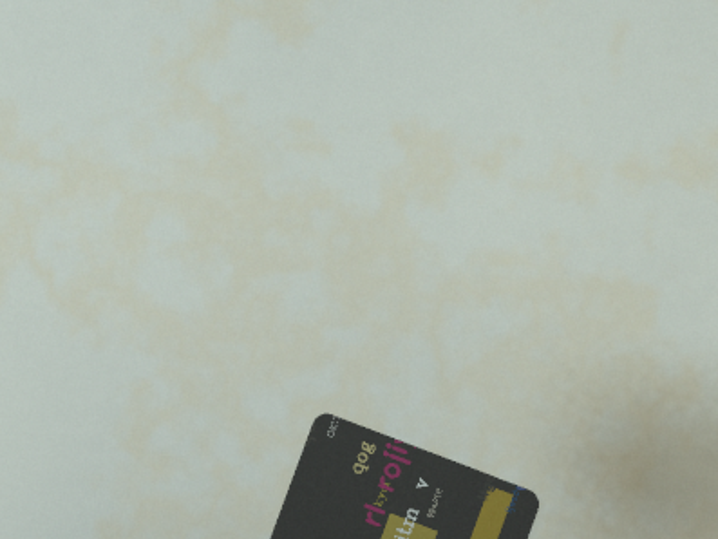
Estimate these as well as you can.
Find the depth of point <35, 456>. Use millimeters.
Estimated at 172 millimeters.
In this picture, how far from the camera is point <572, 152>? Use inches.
That's 6.4 inches.
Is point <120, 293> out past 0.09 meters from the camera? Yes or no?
yes
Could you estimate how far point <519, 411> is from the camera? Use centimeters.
16.0 centimeters.
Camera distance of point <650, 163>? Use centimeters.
The depth is 16.1 centimeters.
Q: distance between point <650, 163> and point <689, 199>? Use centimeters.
Approximately 1.2 centimeters.
